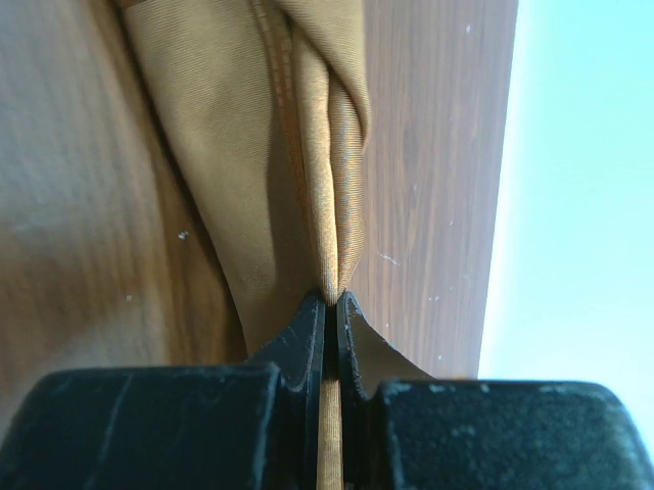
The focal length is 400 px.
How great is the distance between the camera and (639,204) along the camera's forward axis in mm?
532

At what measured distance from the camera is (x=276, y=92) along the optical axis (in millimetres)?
131

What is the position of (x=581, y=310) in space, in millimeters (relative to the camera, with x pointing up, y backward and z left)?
(-91, -610, -378)

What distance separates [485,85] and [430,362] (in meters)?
0.326

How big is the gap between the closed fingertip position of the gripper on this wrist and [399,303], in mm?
212

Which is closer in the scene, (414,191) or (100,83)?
(100,83)

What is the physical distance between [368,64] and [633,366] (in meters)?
0.612

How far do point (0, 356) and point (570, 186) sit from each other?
64.4 centimetres

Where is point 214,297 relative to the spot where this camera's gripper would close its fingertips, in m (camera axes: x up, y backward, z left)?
(-0.002, -0.027, 0.052)

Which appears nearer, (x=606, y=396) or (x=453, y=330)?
(x=606, y=396)

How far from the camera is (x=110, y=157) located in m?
0.130

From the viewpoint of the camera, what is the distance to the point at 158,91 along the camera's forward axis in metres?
0.130

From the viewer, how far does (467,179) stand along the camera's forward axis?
46.0 cm

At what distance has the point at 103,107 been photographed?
0.126 metres

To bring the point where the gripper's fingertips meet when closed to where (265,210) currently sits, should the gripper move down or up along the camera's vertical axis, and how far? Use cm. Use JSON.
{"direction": "up", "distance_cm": 3.3}

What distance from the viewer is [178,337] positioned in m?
0.164

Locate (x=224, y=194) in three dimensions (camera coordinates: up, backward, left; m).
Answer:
(0.021, -0.145, 0.040)

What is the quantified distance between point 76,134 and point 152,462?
123mm

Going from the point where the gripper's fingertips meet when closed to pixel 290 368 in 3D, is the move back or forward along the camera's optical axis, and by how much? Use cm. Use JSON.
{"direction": "back", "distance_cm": 7.1}

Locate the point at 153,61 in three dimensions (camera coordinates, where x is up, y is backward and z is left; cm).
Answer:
(6.0, -12.6, 5.7)

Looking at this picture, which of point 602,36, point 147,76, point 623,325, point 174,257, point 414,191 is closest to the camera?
point 147,76

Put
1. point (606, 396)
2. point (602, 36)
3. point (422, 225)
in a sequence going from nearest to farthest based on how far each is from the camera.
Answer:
point (606, 396) → point (422, 225) → point (602, 36)

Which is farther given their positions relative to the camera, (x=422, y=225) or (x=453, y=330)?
(x=453, y=330)

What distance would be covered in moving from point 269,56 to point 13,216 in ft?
0.291

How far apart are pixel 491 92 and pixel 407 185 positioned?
0.810ft

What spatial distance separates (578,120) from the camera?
54.6 cm

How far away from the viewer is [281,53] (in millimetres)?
127
